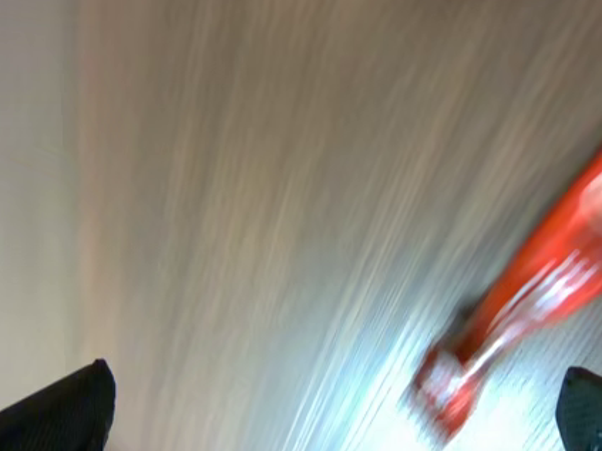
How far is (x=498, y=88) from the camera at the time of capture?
13.5 cm

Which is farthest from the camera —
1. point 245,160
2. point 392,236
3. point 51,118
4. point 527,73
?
point 51,118

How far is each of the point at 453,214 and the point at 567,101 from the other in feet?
0.161

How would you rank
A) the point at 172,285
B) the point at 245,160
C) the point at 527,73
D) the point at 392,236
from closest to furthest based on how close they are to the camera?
the point at 527,73
the point at 392,236
the point at 245,160
the point at 172,285

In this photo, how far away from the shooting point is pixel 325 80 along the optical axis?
0.570ft

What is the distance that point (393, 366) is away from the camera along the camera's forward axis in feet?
0.614

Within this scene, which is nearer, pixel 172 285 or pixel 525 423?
pixel 525 423

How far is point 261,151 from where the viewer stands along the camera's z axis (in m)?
0.204

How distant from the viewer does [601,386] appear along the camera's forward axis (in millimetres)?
78

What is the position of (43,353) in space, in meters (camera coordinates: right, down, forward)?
(-0.225, 0.113, 0.423)

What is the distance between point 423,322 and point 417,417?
1.74 inches

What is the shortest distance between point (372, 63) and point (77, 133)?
0.212m

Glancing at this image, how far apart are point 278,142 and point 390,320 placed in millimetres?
87

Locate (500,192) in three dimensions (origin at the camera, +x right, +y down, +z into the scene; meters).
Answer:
(0.064, -0.010, 0.143)

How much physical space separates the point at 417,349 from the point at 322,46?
12.1 cm

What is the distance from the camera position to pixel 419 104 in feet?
0.501

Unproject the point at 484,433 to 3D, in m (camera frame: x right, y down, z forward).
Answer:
(0.069, 0.077, 0.167)

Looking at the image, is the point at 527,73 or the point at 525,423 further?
the point at 525,423

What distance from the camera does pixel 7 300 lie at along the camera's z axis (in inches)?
14.93

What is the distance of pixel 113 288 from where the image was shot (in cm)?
31.9

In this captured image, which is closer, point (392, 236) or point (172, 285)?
point (392, 236)

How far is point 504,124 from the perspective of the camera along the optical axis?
137 millimetres

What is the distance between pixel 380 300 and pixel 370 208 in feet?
0.124
